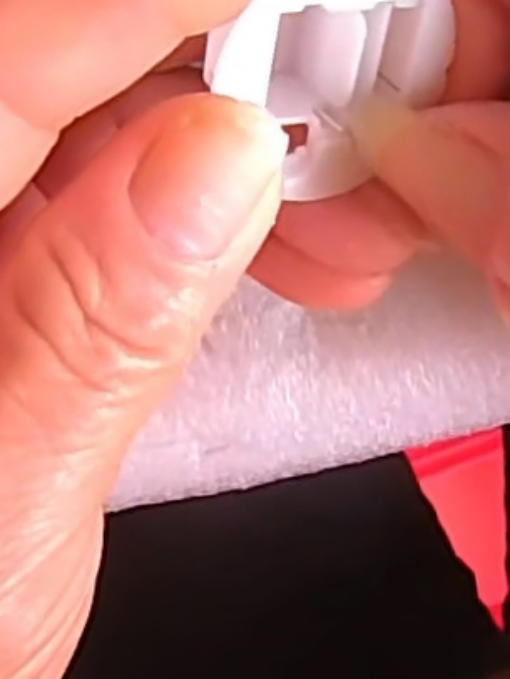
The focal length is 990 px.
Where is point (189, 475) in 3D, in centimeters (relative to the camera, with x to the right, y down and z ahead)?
(-1.1, 2.3, 17.8)

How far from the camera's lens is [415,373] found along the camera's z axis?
0.166 meters

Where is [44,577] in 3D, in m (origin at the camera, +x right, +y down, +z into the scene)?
(-0.022, 0.025, 0.112)

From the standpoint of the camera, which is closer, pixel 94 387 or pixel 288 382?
pixel 94 387

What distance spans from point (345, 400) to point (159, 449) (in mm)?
33

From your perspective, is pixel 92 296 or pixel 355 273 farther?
pixel 355 273

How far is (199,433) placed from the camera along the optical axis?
175 mm

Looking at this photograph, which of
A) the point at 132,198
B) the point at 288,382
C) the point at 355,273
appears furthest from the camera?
the point at 288,382

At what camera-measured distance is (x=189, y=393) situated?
172 millimetres

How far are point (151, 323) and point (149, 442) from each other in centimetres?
6.8

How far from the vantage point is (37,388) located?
107 mm

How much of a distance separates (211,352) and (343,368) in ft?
0.074

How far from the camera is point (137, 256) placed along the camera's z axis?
108mm

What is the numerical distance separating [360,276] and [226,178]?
0.113ft

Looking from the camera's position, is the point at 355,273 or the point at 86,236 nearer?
the point at 86,236

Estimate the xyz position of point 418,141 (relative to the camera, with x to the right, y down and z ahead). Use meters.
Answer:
(0.019, -0.023, 0.114)

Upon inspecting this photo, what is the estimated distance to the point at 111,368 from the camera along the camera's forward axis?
0.358 feet

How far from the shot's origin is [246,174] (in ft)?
0.347

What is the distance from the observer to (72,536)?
11.4cm

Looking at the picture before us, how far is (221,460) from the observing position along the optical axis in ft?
0.580

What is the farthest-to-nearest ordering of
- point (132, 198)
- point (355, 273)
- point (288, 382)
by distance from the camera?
point (288, 382) → point (355, 273) → point (132, 198)

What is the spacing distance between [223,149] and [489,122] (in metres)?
0.032

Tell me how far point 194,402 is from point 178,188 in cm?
7.1
